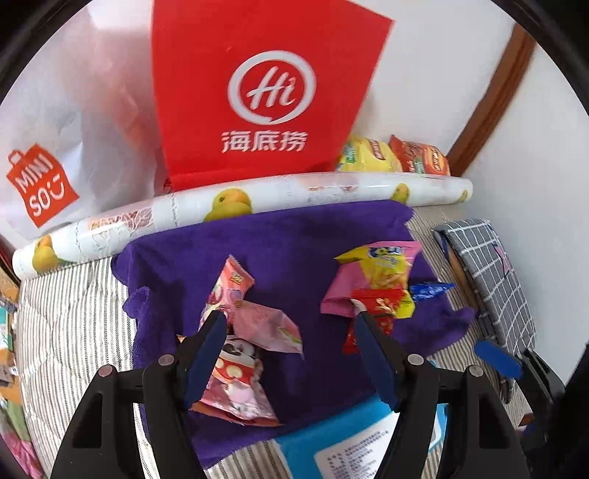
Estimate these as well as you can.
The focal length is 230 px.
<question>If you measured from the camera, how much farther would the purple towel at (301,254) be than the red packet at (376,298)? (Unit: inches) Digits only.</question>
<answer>2.4</answer>
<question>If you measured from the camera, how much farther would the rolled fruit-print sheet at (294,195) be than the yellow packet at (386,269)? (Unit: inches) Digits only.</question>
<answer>1.7</answer>
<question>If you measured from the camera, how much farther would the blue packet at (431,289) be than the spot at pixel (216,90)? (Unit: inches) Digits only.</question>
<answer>1.9</answer>
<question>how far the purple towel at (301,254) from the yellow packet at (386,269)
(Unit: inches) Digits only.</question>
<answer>3.9</answer>
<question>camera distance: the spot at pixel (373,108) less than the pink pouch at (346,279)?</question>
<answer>no</answer>
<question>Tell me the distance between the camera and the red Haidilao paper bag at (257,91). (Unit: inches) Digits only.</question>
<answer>6.8</answer>
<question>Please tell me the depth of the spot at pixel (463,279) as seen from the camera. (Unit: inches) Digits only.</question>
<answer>11.6</answer>
